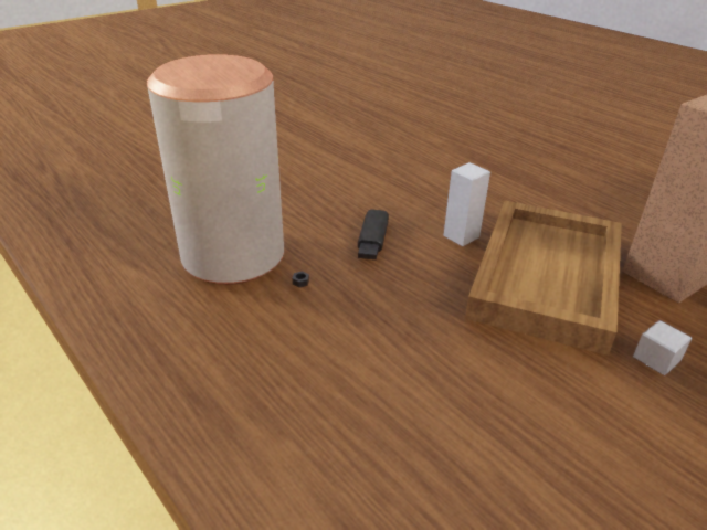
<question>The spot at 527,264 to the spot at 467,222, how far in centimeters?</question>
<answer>5</answer>
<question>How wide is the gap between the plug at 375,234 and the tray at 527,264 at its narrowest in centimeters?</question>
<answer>7</answer>
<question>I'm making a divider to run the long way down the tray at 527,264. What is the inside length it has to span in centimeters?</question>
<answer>10</answer>
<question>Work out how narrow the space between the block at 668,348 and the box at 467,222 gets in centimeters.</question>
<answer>13</answer>
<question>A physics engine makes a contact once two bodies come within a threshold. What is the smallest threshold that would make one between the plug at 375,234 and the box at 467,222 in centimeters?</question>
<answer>4</answer>
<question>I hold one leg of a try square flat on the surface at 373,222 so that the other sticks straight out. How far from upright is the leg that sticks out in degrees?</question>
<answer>1</answer>
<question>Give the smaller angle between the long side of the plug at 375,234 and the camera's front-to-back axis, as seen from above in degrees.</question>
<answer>9</answer>
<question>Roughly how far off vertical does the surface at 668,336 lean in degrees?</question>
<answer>90</answer>
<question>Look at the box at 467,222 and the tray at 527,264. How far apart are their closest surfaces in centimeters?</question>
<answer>1</answer>
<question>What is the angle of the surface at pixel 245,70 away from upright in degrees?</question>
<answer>90</answer>
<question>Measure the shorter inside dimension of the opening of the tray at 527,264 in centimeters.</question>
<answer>6</answer>
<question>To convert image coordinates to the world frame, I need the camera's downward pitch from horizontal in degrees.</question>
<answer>36</answer>
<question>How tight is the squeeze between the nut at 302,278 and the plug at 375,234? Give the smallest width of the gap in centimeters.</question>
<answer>4</answer>
